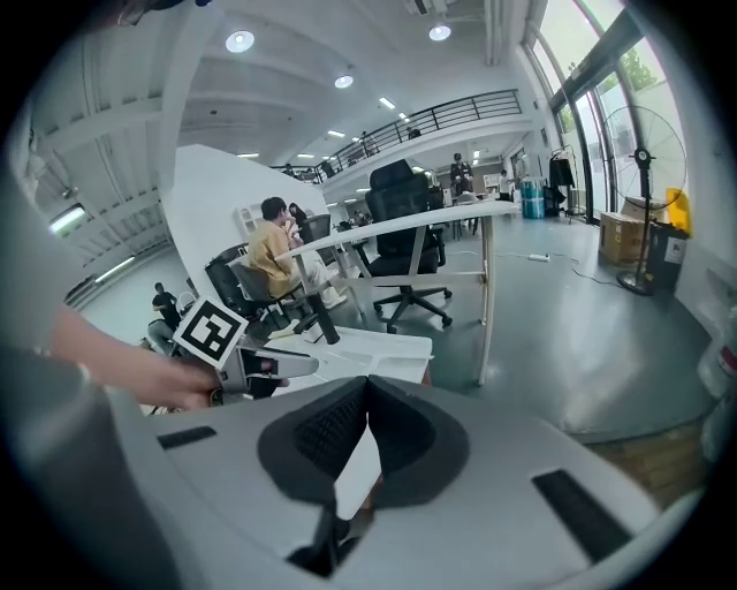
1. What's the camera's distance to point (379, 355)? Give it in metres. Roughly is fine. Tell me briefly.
0.4 meters from the camera.
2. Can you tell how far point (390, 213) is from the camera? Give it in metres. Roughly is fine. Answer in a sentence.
I'd say 1.3 meters.
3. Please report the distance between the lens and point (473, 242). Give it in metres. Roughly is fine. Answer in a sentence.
The depth is 2.5 meters.
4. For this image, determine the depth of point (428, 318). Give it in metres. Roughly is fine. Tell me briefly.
Around 1.2 meters.
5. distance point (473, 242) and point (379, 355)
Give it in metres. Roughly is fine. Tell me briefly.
Roughly 2.8 meters in a straight line.
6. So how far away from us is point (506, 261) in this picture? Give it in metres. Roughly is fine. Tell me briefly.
Somewhere near 1.6 meters.
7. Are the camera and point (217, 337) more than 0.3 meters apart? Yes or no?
no
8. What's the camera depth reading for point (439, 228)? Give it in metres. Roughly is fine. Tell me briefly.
Depth: 0.9 meters.
